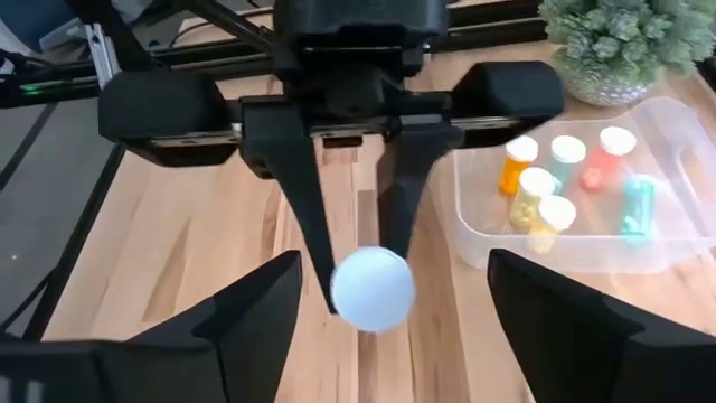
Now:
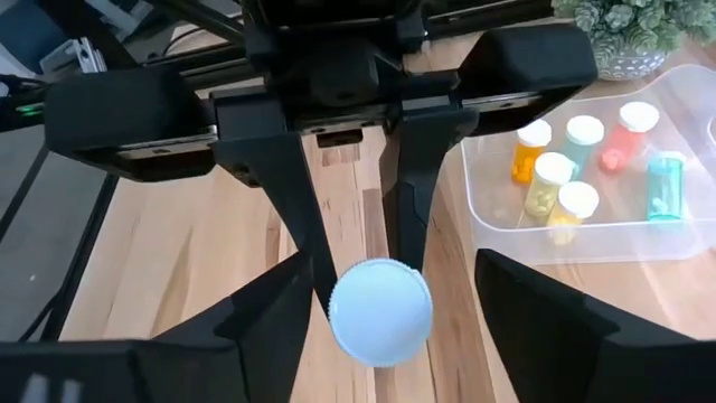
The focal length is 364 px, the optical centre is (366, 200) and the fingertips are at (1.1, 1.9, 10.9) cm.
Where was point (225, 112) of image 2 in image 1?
[251, 114]
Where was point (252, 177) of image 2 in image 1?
[268, 170]
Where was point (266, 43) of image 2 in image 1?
[291, 60]
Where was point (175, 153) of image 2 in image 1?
[199, 145]
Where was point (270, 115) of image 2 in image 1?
[289, 120]
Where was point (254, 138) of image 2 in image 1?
[274, 138]
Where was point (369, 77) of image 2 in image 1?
[376, 96]
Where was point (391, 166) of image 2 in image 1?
[387, 170]
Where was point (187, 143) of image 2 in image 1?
[211, 137]
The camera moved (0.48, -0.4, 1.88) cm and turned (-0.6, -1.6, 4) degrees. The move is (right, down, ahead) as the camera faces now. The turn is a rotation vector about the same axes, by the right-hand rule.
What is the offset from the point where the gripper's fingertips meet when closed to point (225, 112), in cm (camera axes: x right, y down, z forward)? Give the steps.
Same point in image 1: (251, 114)
Lens distortion: small
Without the rotation = (251, 114) rotated by (0.6, 1.6, -4) degrees = (256, 119)
Shift in x = 256 − 225 = 31 px
Pixels from centre = 256 − 366 = -110 px
Depth = (focal length × move right − pixels from centre × move ahead) / shift = (364 × 0.48 − (-110) × 1.88) / 31 = (174.72 − (-206.8)) / 31 = 381.52 / 31 = 12.3 cm
Right of the camera = (x − centre x) × depth / focal length = (225 − 366) × 12.3 / 364 = -4.8 cm
Down from the camera = (y − centre y) × depth / focal length = (112 − 200) × 12.3 / 364 = -3.0 cm
Offset = (right, down, depth) − fingertips = (-4.8, -3.0, 12.3) − (1.1, 1.9, 10.9) = (-5.9, -4.9, 1.4) cm
Between the fingers? no
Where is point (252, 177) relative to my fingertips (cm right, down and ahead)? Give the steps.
Same point in image 1: (268, 170)
Lens distortion: small
Without the rotation = (268, 170) rotated by (0.6, 1.6, -4) degrees = (277, 173)
Shift in x = 277 − 252 = 25 px
Pixels from centre = 277 − 366 = -89 px
Depth = (focal length × move right − pixels from centre × move ahead) / shift = (364 × 0.48 − (-89) × 1.88) / 25 = (174.72 − (-167.32)) / 25 = 342.04 / 25 = 13.7 cm
Right of the camera = (x − centre x) × depth / focal length = (252 − 366) × 13.7 / 364 = -4.3 cm
Down from the camera = (y − centre y) × depth / focal length = (177 − 200) × 13.7 / 364 = -0.9 cm
Offset = (right, down, depth) − fingertips = (-4.3, -0.9, 13.7) − (1.1, 1.9, 10.9) = (-5.4, -2.8, 2.8) cm
Between the fingers? no
